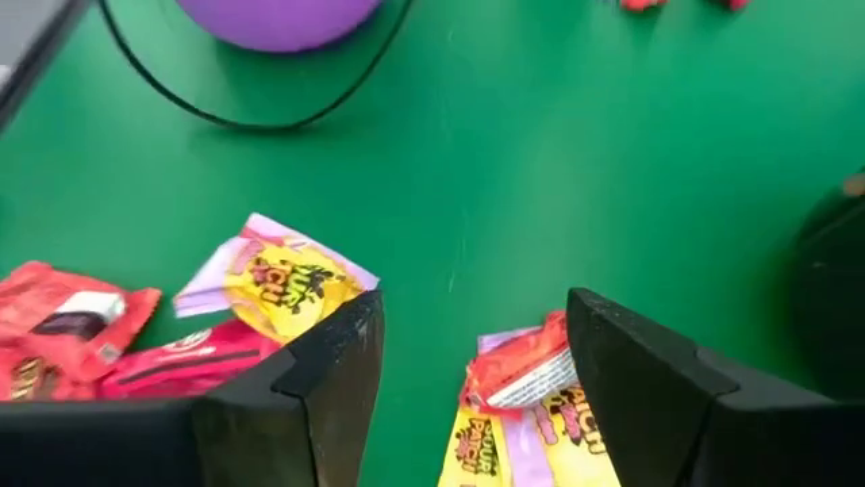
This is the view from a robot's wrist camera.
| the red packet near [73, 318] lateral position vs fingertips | left by 6.8 in |
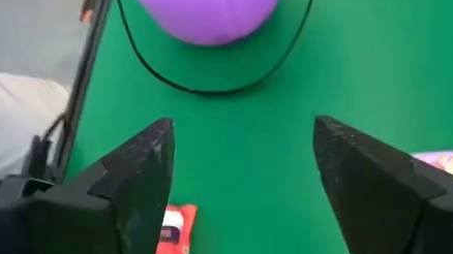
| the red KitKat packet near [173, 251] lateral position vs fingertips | left by 1.6 in |
